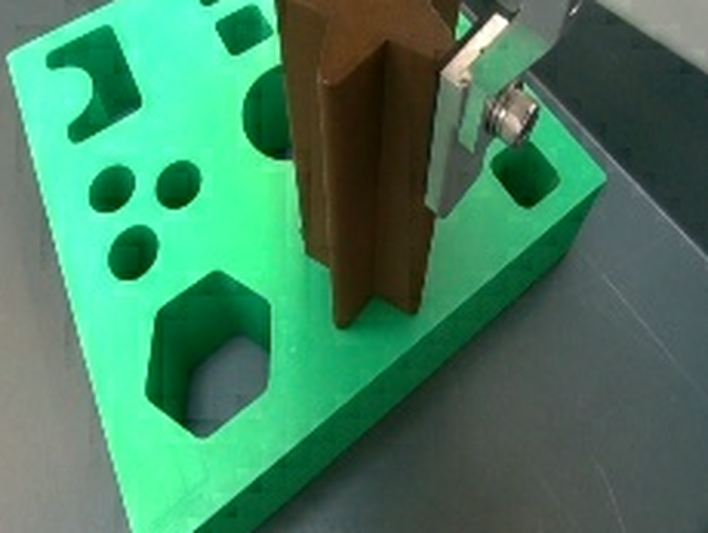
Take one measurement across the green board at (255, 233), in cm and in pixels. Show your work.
Actual size ~ 23.7 cm
Endpoints: (71, 23), (400, 398)
Size in the image = sqrt((400 - 71)**2 + (398 - 23)**2) = 499 px
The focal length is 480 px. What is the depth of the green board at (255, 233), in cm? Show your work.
Depth = focal length * actual size / size in the image = 480 * 23.7 / 499 = 22.8 cm
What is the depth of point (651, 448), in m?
0.22
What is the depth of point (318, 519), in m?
0.21
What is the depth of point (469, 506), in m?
0.21
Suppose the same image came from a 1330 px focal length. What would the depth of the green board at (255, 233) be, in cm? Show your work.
Depth = focal length * actual size / size in the image = 1330 * 23.7 / 499 = 63.2 cm
